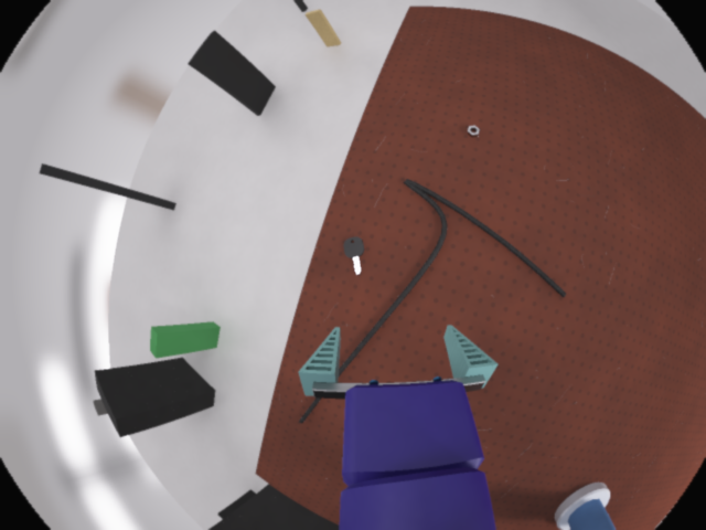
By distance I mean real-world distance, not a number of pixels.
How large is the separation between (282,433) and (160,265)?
7.996ft

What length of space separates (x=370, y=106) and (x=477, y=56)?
0.616 ft

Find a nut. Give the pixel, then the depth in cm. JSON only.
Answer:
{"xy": [473, 134], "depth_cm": 23.8}

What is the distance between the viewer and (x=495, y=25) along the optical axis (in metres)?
0.230

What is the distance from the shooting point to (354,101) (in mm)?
1302

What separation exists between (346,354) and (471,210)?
0.213 m

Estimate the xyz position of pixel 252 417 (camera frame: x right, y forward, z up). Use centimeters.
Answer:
(-68.3, 137.6, -103.4)

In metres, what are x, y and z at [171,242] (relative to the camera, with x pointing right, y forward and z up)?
(-1.680, 1.884, 0.209)

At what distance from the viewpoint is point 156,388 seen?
119.0 centimetres

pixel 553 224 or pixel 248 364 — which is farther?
pixel 248 364

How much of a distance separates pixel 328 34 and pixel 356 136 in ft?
6.119

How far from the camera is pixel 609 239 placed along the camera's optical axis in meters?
0.175

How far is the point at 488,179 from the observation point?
236 mm

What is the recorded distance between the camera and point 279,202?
1416 millimetres

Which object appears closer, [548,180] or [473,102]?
[548,180]

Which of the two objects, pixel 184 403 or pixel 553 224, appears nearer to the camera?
pixel 553 224

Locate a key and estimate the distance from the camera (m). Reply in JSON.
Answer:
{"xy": [354, 251], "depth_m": 0.282}

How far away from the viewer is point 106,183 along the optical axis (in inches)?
47.81

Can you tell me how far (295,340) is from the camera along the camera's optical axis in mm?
305
